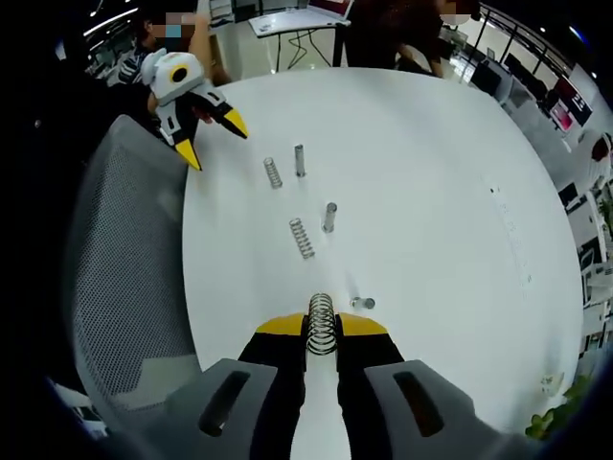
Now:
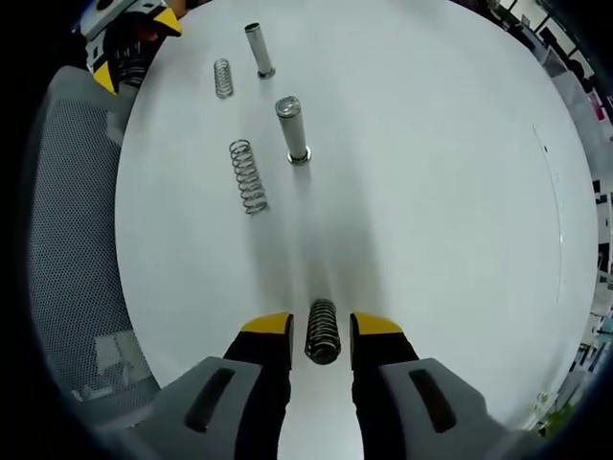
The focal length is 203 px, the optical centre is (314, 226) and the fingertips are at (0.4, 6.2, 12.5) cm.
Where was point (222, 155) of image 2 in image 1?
[280, 225]
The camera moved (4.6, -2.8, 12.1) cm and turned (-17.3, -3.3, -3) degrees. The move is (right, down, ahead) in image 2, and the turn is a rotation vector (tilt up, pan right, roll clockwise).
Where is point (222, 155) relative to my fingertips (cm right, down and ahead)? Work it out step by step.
Same point in image 1: (280, 225)
Lens distortion: too large to triangulate
Depth: about 13.9 cm
Right of the camera: about -7.1 cm
Down from the camera: about -5.5 cm
From the fingertips = (right, down, depth) - fingertips = (-7.1, -5.5, 13.9) - (0.4, 6.2, 12.5) = (-7.5, -11.7, 1.4) cm
Would the fingertips close on that exact spot? no
